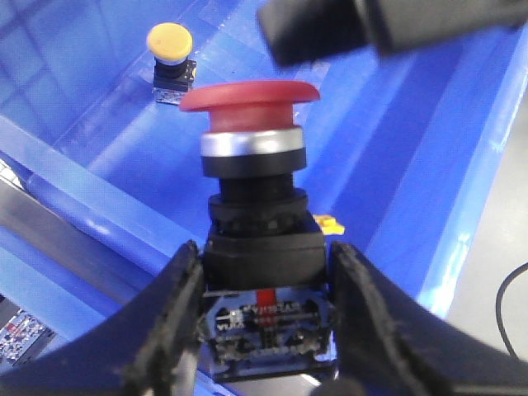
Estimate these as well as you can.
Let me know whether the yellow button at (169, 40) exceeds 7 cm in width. Nope.
